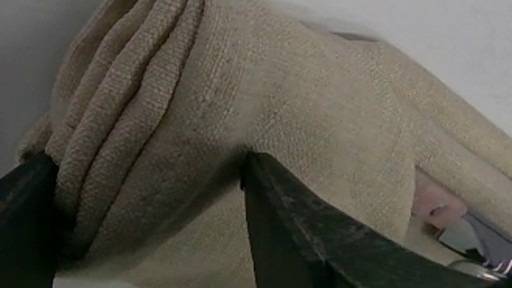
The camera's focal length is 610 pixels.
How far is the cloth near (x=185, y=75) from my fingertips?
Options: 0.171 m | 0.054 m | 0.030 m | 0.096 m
0.030 m
